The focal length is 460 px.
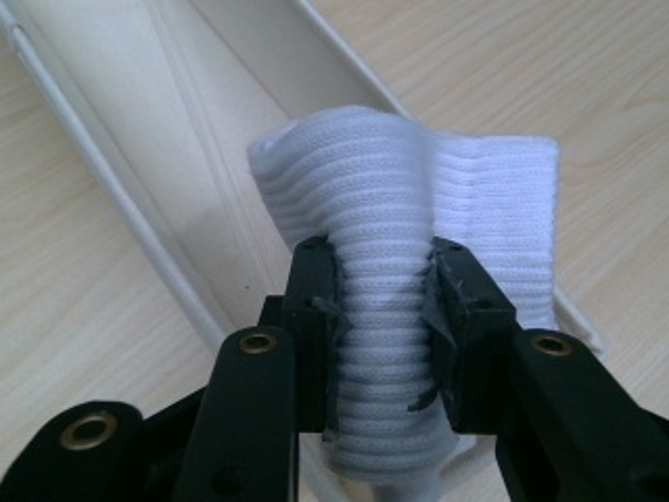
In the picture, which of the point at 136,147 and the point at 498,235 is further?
the point at 136,147

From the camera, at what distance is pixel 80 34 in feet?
0.956

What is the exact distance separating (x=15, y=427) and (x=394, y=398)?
8.75 inches

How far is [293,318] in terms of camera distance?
7.8 centimetres

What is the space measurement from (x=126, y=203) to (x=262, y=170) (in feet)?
0.181

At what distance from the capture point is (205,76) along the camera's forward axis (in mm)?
287

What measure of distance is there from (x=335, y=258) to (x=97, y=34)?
0.909 ft

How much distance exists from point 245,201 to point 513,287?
0.567 ft

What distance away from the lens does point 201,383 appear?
23.6 cm

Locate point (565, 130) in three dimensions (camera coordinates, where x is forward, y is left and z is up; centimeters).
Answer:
(30.0, -15.4, 8.0)

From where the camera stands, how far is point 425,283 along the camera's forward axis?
0.334 feet

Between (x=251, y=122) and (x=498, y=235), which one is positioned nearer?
(x=498, y=235)

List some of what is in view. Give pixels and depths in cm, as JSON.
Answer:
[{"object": "cloth", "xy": [408, 210], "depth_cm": 11.0}, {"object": "tray", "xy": [212, 95], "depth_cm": 28.3}]

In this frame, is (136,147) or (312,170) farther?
(136,147)

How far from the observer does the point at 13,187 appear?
0.267 meters

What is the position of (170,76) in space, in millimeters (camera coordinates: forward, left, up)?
(286, 103, 110)

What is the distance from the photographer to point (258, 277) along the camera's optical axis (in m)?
0.247

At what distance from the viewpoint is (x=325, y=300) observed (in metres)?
0.081
